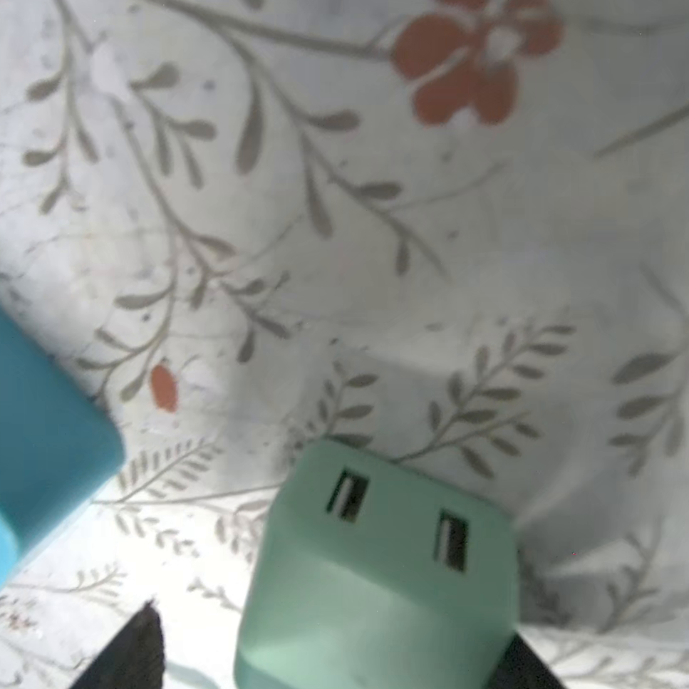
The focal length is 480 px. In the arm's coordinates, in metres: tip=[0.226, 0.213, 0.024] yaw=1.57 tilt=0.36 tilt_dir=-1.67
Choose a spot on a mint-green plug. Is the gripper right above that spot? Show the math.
Mint-green plug: at (376, 613)
Going straight down, the gripper lands at: (312, 635)
Gap right in the image ≈ 0.014 m
Gap up in the image ≈ 0.020 m
Image right, in the arm's axes = (cos(yaw), sin(yaw)) = (cos(1.57), sin(1.57)) = (0.001, 1.000)
Image up, in the arm's axes = (-sin(yaw), cos(yaw)) = (-1.000, 0.001)
Move = gap right × image right + gap up × image up = 0.014 × (0.001, 1.000) + 0.020 × (-1.000, 0.001) = (-0.020, 0.014) m
Goal = tip + move = (0.226, 0.213) + (-0.020, 0.014) = (0.206, 0.227) m
Length of the move = √((-0.020)² + 0.014²) = 0.024 m
Lined up (within 0.02 m)? 0.024 ≥ 0.02, so no
